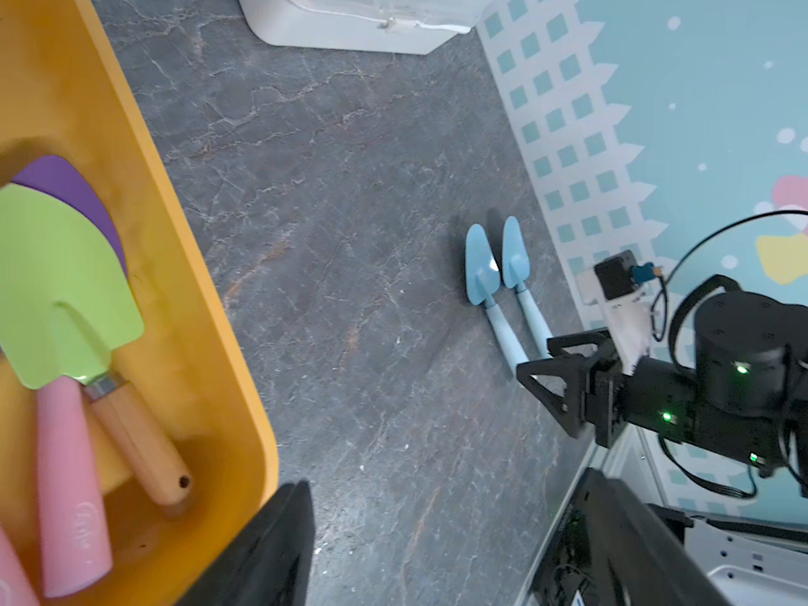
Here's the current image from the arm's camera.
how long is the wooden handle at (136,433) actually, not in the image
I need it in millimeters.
71 millimeters
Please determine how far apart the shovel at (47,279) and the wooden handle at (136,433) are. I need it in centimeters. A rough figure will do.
9 centimeters
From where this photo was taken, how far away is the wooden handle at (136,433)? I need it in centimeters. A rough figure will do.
25 centimeters
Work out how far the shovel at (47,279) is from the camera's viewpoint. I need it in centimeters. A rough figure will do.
24 centimeters
